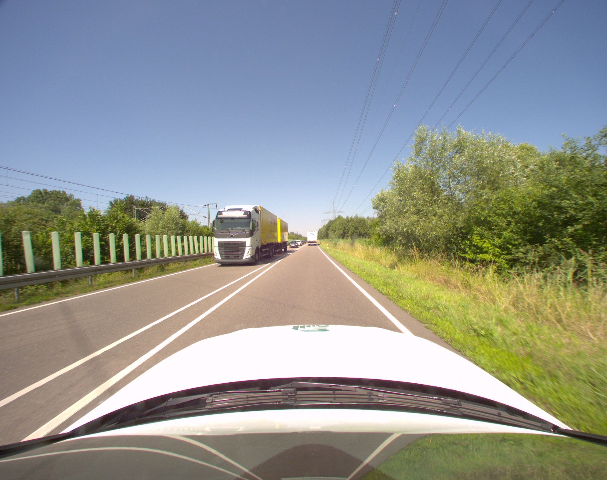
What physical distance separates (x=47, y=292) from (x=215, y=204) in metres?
33.2

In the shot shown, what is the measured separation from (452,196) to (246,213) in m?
12.7

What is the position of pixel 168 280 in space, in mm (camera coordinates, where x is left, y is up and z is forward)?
(5729, -1688, 9356)

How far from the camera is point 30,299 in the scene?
6097mm

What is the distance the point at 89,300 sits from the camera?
246 inches

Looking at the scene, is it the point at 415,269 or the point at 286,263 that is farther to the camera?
the point at 286,263

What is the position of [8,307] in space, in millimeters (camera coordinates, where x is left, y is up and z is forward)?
(7367, -1667, 5590)

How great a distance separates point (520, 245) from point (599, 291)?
2.74m

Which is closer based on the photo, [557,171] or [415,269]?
[557,171]

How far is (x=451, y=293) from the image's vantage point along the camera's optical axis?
608 centimetres

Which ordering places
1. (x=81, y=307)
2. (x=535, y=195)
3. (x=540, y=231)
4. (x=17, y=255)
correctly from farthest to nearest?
1. (x=17, y=255)
2. (x=535, y=195)
3. (x=540, y=231)
4. (x=81, y=307)

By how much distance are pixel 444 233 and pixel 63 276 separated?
14742mm

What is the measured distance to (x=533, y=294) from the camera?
4470 mm

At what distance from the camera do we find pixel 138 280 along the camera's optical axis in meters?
9.70

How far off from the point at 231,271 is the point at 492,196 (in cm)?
1159

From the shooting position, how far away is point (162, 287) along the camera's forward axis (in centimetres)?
786

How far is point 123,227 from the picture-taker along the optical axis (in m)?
12.8

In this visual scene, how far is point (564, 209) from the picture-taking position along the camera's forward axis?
19.9ft

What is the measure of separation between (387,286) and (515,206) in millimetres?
5013

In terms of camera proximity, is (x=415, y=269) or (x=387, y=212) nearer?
(x=415, y=269)

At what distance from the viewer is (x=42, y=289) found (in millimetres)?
8257

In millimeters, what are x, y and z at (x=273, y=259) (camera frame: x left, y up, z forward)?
(2885, -1694, 18933)

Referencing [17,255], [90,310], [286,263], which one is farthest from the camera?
[286,263]
